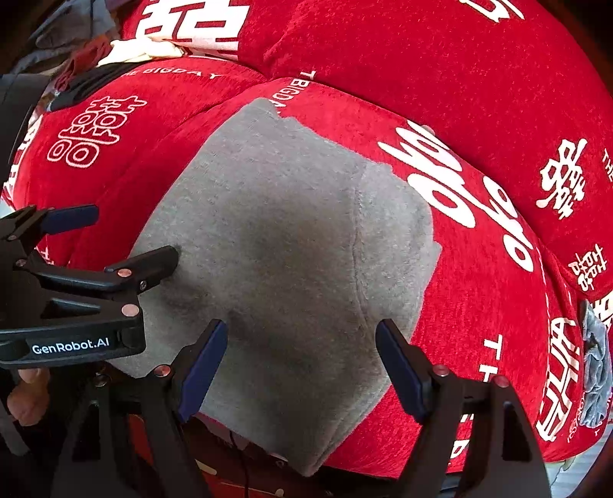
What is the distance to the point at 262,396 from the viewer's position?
0.396 feet

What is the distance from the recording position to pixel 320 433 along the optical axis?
0.11 metres

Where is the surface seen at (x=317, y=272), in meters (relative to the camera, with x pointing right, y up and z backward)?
(0.010, -0.007, -0.143)

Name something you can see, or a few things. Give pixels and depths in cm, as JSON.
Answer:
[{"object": "grey garment", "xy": [291, 245], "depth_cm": 14.7}]

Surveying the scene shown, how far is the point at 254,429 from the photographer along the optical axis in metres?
0.12

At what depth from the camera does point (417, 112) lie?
0.32m

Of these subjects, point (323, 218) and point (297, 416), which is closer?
point (297, 416)

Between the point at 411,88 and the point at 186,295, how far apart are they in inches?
16.76

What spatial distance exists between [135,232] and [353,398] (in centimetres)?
22.6

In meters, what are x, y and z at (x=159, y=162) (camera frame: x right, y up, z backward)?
(-0.164, 0.114, -0.221)

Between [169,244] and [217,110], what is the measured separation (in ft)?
0.85

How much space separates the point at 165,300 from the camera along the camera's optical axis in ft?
0.42

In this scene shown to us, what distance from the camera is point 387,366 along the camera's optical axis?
9.6 cm

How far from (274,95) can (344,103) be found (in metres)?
0.12

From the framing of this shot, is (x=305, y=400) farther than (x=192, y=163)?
No

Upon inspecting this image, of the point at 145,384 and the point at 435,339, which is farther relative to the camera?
the point at 435,339

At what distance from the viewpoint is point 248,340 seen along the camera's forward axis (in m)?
0.13

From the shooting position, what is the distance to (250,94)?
313 millimetres
